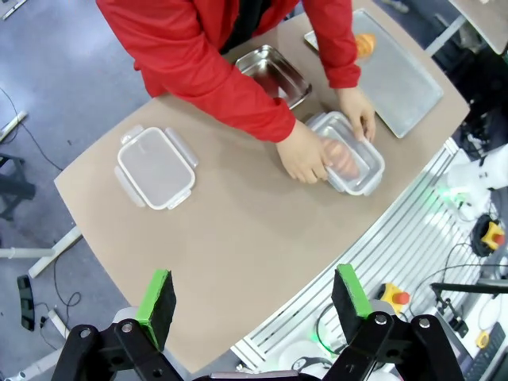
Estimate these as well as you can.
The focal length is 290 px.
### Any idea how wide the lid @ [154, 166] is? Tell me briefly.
My estimate is 0.133 m.

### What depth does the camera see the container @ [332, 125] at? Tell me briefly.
0.694 m from the camera.

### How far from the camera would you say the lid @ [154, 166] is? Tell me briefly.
The depth is 0.648 m.

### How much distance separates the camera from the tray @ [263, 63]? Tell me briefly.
0.724 m.

